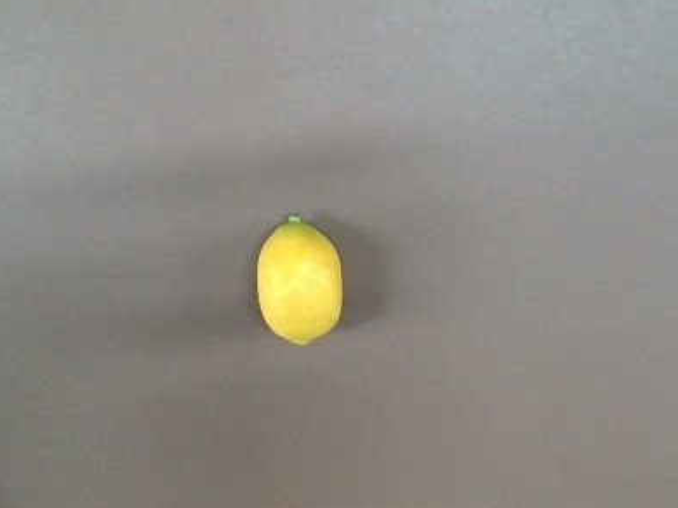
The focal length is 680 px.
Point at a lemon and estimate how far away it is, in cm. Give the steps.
Pixel: (299, 280)
Opposite edges: (299, 218), (299, 345)
Apparent size = 345 - 218 = 127 px
Real size ≈ 9.1 cm
Depth = focal length * real size / apparent size = 680 * 9.1 / 127 = 48.7 cm
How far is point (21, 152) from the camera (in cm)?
50.6
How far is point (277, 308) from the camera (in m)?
0.468
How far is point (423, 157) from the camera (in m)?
0.483
